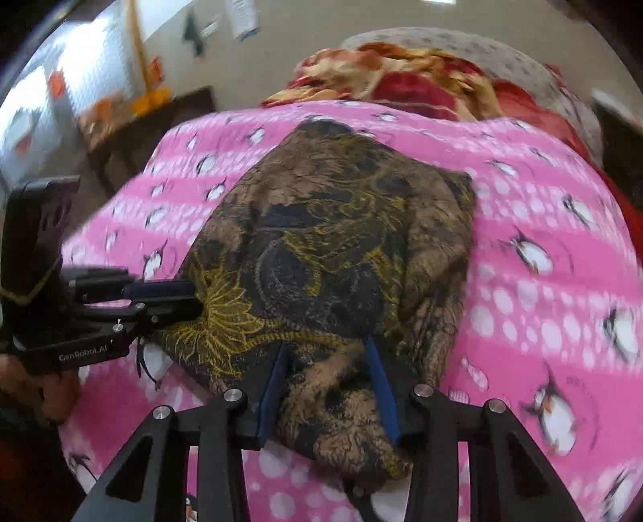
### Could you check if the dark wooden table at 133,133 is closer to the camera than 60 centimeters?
nope

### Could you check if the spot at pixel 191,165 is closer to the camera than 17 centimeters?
nope

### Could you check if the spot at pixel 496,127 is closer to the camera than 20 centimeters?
nope

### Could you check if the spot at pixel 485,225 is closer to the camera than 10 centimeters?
nope

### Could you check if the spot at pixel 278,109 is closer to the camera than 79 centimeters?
yep

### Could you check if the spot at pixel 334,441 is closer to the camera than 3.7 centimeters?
nope

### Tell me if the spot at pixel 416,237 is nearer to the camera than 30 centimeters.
yep

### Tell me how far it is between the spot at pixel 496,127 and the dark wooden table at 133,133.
195.2 centimeters

